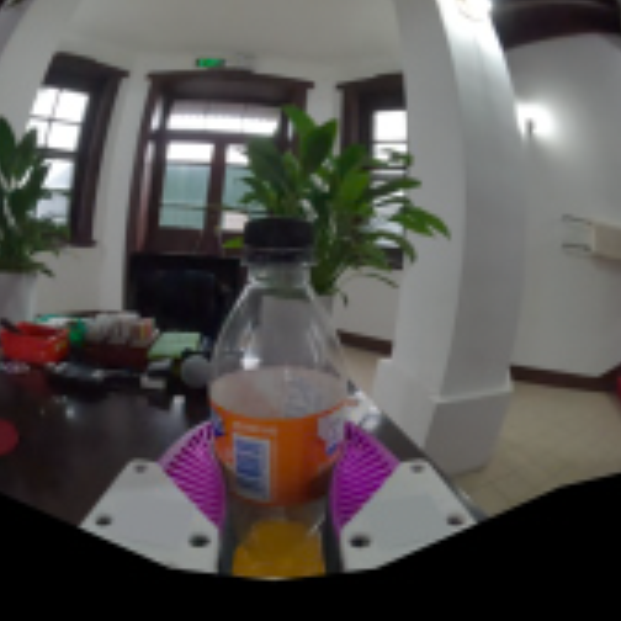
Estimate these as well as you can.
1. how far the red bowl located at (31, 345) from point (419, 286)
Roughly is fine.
4 feet
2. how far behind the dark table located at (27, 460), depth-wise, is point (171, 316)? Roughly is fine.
3 feet
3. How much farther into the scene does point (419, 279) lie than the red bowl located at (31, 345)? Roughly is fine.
3 feet
